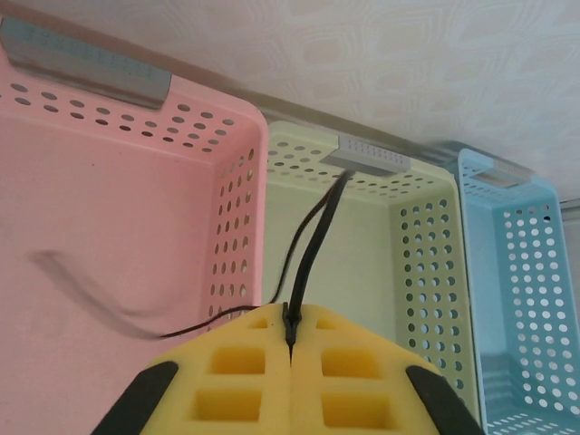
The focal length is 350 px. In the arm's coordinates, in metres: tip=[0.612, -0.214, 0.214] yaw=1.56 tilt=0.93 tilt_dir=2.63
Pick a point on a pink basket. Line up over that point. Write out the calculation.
Pink basket: pixel (149, 197)
Where the gripper would land: (151, 316)
Error right in the image ≈ -0.011 m
Error up in the image ≈ 0.086 m
Image right, in the arm's axes = (cos(yaw), sin(yaw)) = (cos(1.56), sin(1.56)) = (0.011, 1.000)
Image up, in the arm's axes = (-sin(yaw), cos(yaw)) = (-1.000, 0.011)
Move = error right × image right + error up × image up = -0.011 × (0.011, 1.000) + 0.086 × (-1.000, 0.011) = (-0.086, -0.010) m
Goal = tip + move = (0.612, -0.214) + (-0.086, -0.010) = (0.526, -0.224) m
Length of the move = √((-0.086)² + (-0.010)²) = 0.087 m
Lined up before moving (within 0.02 m)? 0.087 ≥ 0.02, so no
